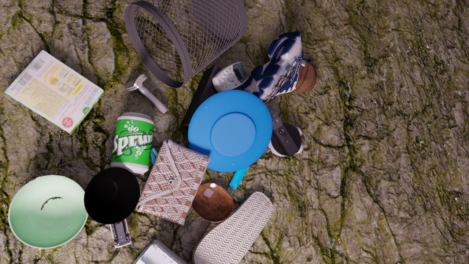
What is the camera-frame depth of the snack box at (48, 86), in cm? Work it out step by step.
Opposite edges: (22, 71), (87, 114)
True size parallel to the image plane ≈ 18.6 cm
Size in pixels = √((87 - 22)² + (114 - 71)²) = 78 px
Focal length ≈ 340 px
Distance = focal length · true size / size in pixels = 340 · 18.6 / 78 = 81.1 cm
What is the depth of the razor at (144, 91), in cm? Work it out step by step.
Opposite edges: (126, 83), (167, 109)
True size parallel to the image plane ≈ 12.5 cm
Size in pixels = √((167 - 126)² + (109 - 83)²) = 49 px
Distance = focal length · true size / size in pixels = 340 · 12.5 / 49 = 86.7 cm
